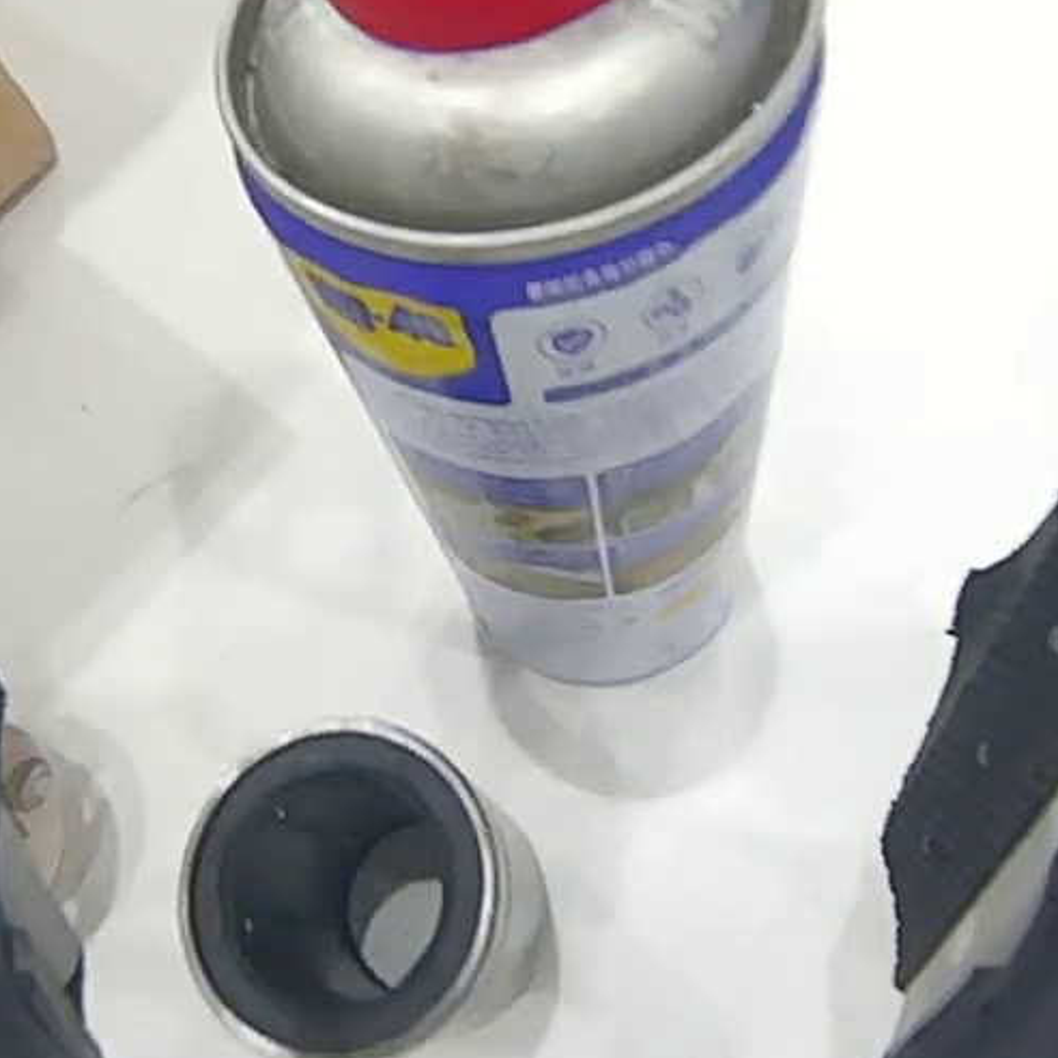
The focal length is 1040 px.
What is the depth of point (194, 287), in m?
0.30
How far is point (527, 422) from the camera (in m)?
0.12
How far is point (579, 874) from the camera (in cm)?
21.6
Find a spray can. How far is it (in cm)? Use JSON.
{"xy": [517, 84], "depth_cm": 9.6}
